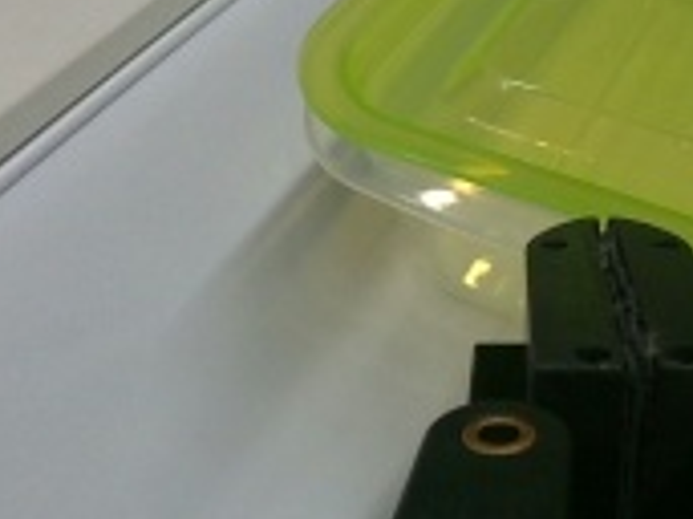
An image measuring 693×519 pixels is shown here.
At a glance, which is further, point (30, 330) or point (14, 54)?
point (14, 54)

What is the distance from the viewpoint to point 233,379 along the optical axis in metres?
0.17

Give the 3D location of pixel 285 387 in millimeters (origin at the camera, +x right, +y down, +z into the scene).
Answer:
(-10, 23, 164)

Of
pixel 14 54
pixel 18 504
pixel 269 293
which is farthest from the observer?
pixel 14 54

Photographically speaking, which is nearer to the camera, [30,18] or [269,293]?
[269,293]

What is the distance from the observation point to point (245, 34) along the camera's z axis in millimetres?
232

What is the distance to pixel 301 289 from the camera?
17.8 centimetres

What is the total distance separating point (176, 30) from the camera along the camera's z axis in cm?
22.9

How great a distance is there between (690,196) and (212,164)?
4.10 inches

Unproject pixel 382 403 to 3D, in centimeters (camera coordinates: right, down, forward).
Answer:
(0.7, 2.6, 15.8)

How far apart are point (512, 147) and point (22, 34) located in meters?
0.12

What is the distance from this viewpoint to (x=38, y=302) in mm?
185

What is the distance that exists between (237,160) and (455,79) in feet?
0.17

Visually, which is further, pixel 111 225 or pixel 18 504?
pixel 111 225

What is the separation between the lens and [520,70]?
0.21m

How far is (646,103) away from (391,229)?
67 mm

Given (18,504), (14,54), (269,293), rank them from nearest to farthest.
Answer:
(18,504) < (269,293) < (14,54)

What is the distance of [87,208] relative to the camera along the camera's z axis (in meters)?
0.20

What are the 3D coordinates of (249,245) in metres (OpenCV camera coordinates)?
(-0.019, -0.003, 0.187)

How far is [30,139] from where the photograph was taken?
0.21 meters

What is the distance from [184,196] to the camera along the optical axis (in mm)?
198

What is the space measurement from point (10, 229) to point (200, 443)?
70 millimetres

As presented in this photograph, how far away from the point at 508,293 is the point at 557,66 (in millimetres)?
67
